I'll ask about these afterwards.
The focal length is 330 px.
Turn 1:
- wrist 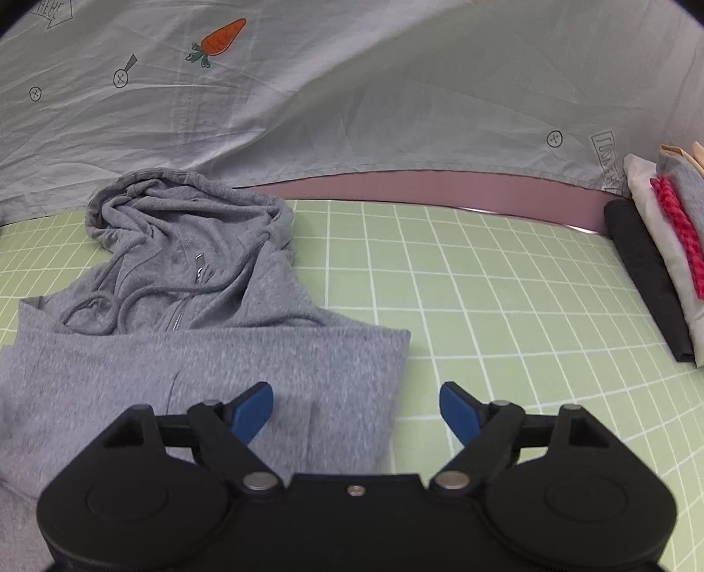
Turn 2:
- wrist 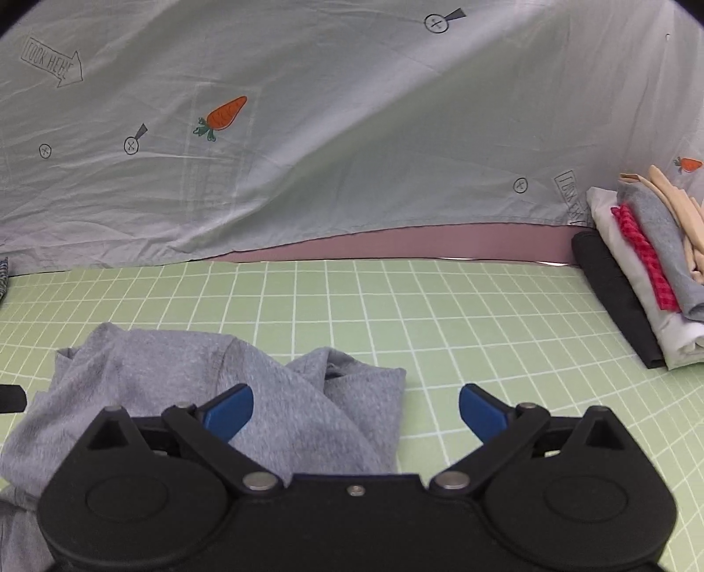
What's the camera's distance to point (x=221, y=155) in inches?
The distance from the camera to point (x=221, y=155) comes out to 13.6 inches.

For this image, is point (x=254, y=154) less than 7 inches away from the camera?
no

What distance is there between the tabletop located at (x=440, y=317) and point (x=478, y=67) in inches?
Straight-line distance, the tabletop located at (x=440, y=317) to point (x=478, y=67): 12.4 inches.

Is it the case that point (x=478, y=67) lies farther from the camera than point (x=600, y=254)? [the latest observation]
no

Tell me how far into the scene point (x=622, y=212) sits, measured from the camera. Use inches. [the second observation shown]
Point (x=622, y=212) appears at a camera distance of 14.6 inches.

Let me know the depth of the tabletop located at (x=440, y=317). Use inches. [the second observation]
The tabletop located at (x=440, y=317) lies at roughly 14.2 inches from the camera.

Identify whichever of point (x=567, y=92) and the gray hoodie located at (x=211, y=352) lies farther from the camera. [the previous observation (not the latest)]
Of point (x=567, y=92) and the gray hoodie located at (x=211, y=352), the more remote from the camera is point (x=567, y=92).

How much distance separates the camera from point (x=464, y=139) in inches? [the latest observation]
The distance from the camera to point (x=464, y=139) is 15.3 inches.

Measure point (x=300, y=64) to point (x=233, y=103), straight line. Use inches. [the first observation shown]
A straight line from point (x=300, y=64) to point (x=233, y=103) would be 3.4 inches long.

